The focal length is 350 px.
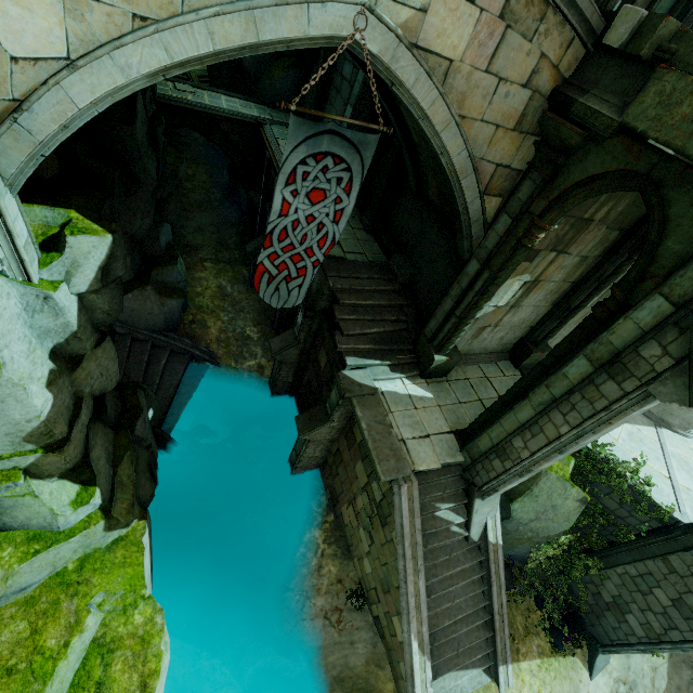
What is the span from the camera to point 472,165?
693cm

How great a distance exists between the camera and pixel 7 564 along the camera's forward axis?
20.7 ft

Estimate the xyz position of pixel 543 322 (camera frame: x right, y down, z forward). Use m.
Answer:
(6.33, -0.78, 11.16)

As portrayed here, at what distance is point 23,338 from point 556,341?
15048 millimetres

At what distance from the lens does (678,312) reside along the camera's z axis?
16.4ft

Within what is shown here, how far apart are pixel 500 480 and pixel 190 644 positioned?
928 centimetres

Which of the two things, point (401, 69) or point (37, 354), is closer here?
point (401, 69)

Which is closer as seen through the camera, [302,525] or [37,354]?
[37,354]

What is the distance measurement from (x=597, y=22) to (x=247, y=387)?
13.9 metres

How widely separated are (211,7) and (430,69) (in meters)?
3.16

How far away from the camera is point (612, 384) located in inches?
231

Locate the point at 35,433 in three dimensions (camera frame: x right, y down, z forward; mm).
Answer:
(-5506, 1542, 6129)

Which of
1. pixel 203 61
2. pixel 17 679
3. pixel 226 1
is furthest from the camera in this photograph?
pixel 17 679

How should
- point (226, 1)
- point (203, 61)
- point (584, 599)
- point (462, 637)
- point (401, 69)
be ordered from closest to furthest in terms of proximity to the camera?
point (226, 1) → point (203, 61) → point (401, 69) → point (462, 637) → point (584, 599)

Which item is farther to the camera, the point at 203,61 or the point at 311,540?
the point at 311,540

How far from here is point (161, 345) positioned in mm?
13602

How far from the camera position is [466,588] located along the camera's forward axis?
29.4 ft

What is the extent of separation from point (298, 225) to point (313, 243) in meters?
0.58

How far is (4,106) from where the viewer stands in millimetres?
4391

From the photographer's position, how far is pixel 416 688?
7.93 metres

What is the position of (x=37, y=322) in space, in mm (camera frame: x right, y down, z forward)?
(-5416, -427, 6070)

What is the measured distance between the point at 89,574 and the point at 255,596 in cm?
485

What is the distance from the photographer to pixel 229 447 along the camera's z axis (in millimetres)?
12992
